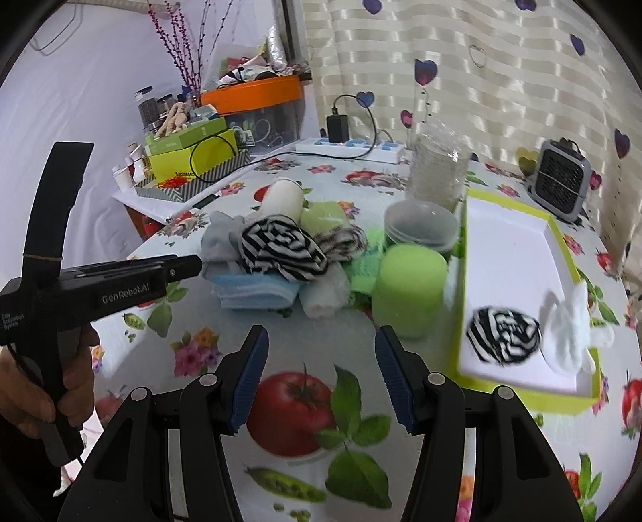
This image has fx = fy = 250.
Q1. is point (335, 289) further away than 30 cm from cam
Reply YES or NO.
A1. NO

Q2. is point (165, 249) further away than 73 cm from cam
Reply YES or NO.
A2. NO

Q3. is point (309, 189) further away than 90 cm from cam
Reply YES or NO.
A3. NO

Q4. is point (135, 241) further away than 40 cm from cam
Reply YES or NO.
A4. YES

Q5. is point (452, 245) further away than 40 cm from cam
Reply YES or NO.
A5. NO

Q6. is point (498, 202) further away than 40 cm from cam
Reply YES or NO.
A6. NO

